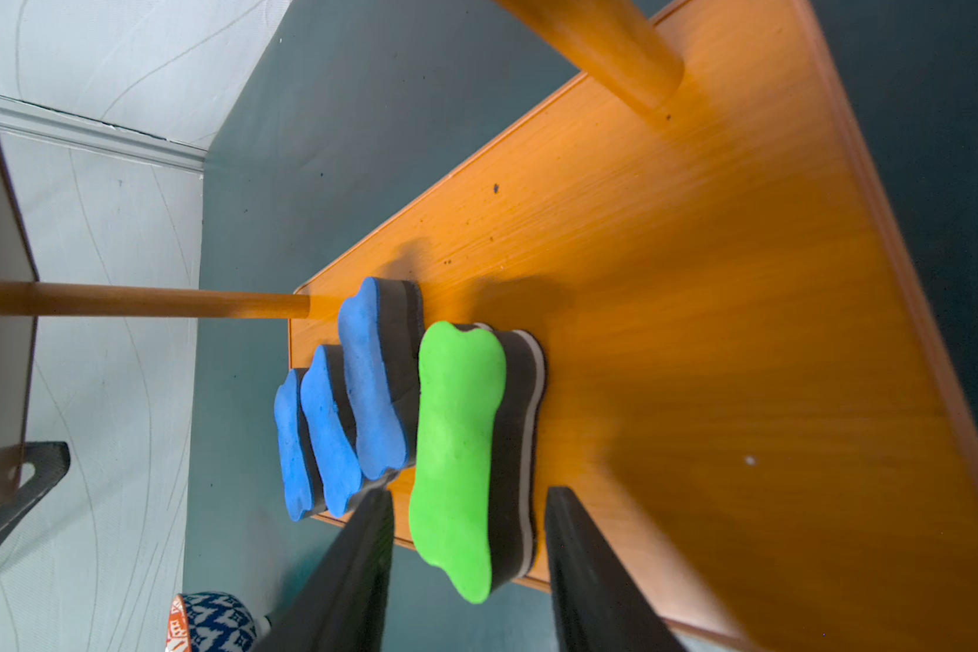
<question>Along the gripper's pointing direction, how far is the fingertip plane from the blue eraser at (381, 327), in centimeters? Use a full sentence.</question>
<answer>Counting only the direction the gripper points, the blue eraser at (381, 327) is ahead of the jaw tips by 7 cm.</answer>
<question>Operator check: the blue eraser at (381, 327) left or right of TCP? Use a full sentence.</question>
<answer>To grasp the blue eraser at (381, 327), the jaws have to slide left.</answer>
